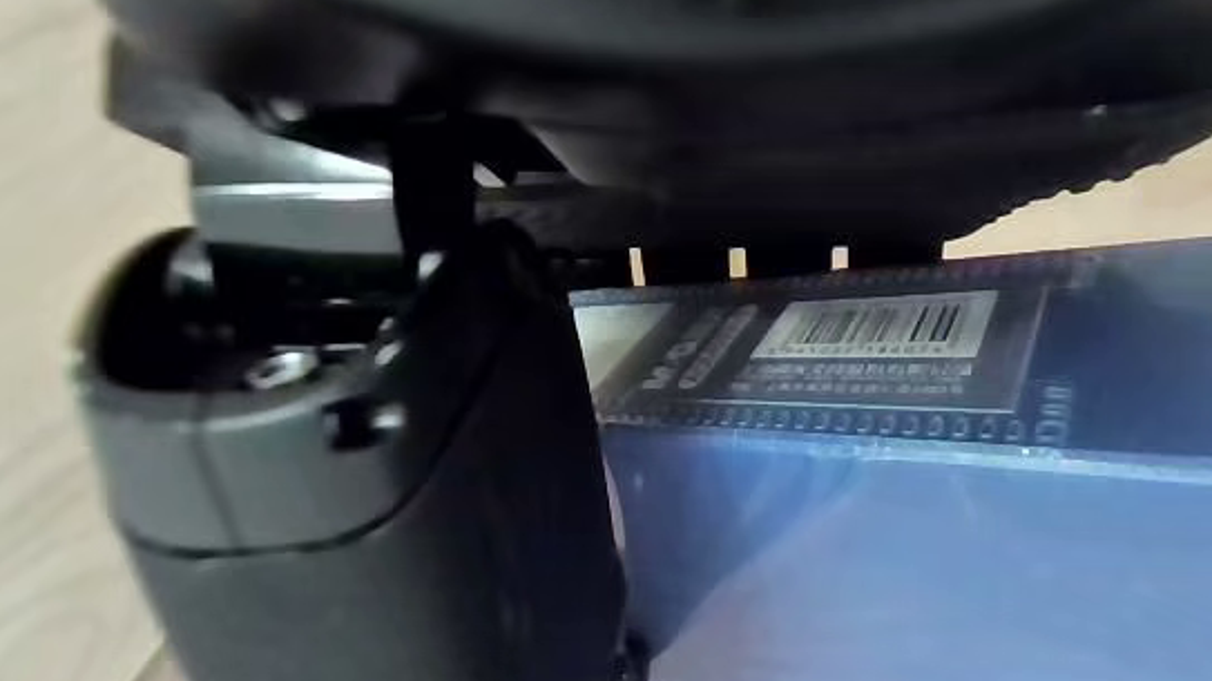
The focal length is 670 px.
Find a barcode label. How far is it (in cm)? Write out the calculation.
Location: (905, 327)
Endpoints: (775, 324), (987, 324)
Size in the image = 987 - 775 = 212 px
True size ≈ 2.6 cm
Depth = focal length · true size / size in the image = 670 · 2.6 / 212 = 8.2 cm
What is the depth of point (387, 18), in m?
0.040
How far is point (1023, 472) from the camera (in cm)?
6.1
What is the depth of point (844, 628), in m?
0.081
